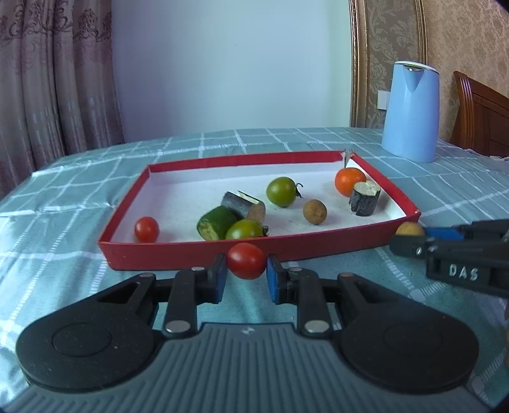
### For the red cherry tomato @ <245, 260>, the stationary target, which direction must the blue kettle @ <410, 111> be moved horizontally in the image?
Left

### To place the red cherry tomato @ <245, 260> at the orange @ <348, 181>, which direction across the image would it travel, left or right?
Right

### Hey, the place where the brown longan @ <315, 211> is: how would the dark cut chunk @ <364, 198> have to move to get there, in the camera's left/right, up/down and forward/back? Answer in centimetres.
Left by 6.2 centimetres, then down by 1.4 centimetres, then back by 0.7 centimetres

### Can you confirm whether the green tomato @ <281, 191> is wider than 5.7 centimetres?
No

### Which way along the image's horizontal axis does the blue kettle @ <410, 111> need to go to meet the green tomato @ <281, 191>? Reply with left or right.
Left

